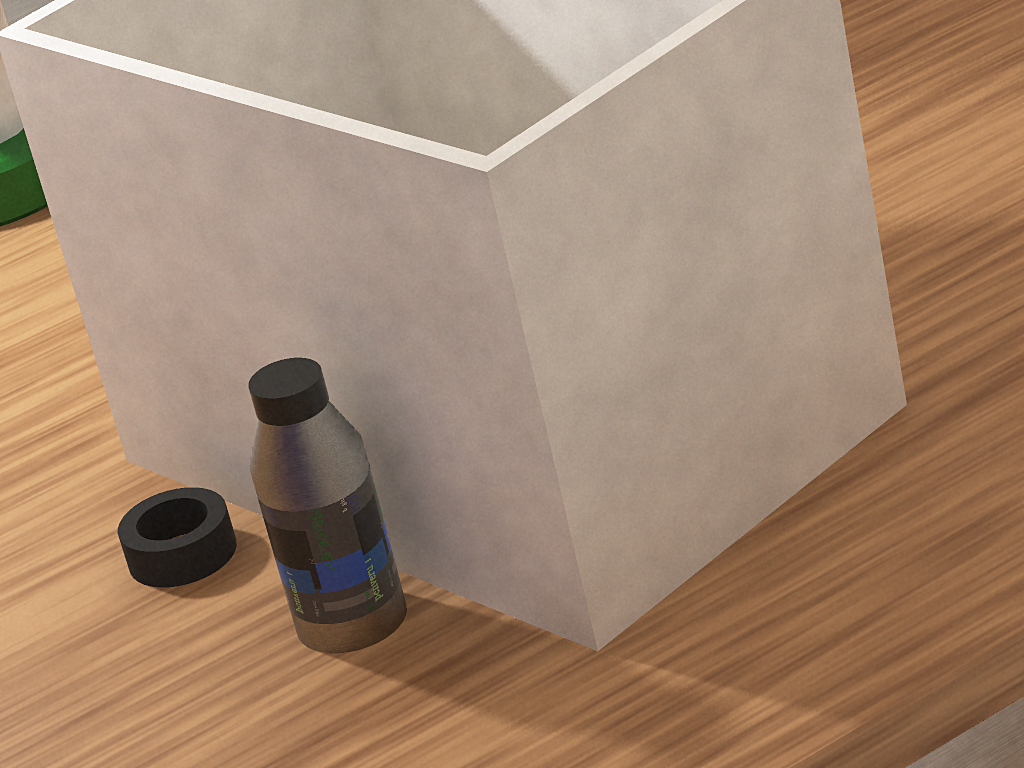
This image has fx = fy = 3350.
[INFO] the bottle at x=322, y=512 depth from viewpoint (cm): 134
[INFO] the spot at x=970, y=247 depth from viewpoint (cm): 155
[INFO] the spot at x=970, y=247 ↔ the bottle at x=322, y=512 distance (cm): 38
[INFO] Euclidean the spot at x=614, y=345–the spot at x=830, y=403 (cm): 14
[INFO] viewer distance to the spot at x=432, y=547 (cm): 139
